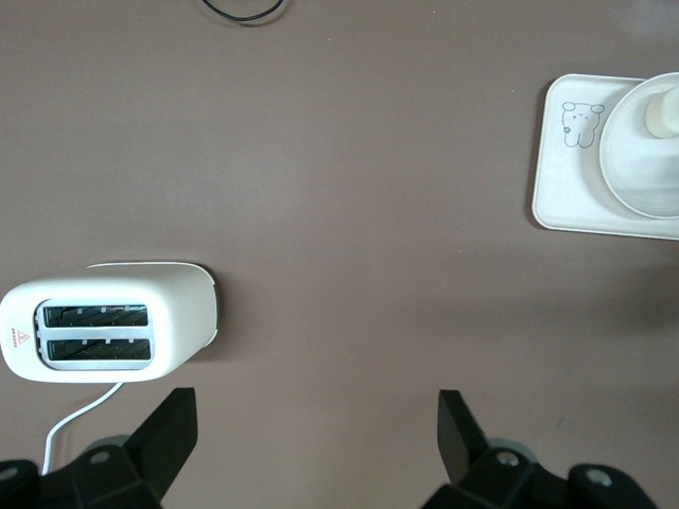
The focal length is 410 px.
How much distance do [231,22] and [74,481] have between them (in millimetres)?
652

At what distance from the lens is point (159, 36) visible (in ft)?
1.987

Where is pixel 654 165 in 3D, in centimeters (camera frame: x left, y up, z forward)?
(-45.6, 13.6, 59.7)

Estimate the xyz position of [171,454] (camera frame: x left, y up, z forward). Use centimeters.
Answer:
(5.4, -6.2, 12.9)

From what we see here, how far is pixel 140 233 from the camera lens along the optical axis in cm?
63.7

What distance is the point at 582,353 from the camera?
632mm

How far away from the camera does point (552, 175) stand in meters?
0.603

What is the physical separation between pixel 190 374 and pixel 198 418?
74 millimetres

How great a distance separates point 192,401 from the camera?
14.9 centimetres

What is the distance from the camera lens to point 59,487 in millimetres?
100

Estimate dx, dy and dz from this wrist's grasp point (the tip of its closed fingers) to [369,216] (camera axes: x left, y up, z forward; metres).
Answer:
(-0.051, 0.126, 0.459)

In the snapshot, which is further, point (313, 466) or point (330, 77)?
point (313, 466)

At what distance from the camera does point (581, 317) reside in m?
0.627

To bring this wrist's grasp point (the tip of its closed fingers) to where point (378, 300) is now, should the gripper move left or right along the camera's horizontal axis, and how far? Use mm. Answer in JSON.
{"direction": "right", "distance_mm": 65}

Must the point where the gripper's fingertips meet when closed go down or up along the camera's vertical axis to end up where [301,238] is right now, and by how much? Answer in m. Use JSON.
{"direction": "up", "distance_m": 0.094}

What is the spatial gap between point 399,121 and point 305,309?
1.041 feet

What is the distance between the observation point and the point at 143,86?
2.014ft

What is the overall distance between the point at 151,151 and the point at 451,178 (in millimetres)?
457

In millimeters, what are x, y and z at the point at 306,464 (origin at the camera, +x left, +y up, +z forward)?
(60, -336, 667)

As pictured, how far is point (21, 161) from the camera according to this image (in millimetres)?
632

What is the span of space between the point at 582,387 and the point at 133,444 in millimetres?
696

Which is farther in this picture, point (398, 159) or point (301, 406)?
point (301, 406)

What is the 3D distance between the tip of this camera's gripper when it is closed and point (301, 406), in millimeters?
526

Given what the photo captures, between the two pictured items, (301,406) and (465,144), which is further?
(301,406)

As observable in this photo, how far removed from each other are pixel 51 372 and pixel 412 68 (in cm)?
63.2
